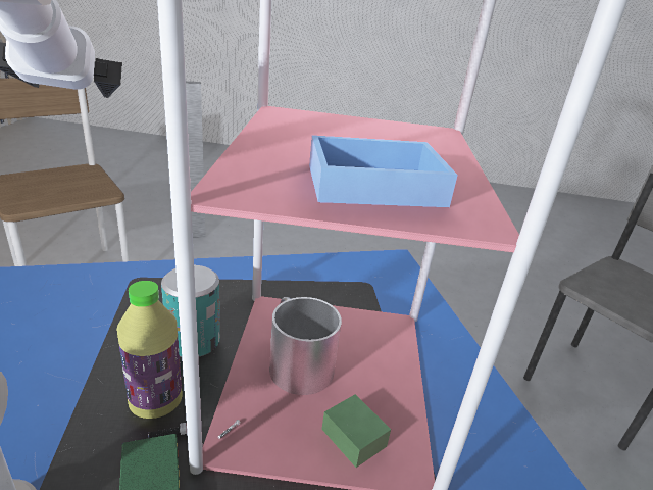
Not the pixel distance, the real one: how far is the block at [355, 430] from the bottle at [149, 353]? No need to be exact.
Best guess: 24 cm.
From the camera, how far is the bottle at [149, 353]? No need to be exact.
Close to 52 cm.
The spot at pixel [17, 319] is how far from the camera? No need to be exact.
69 cm.
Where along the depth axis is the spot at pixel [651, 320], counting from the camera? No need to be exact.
Estimated at 156 cm.
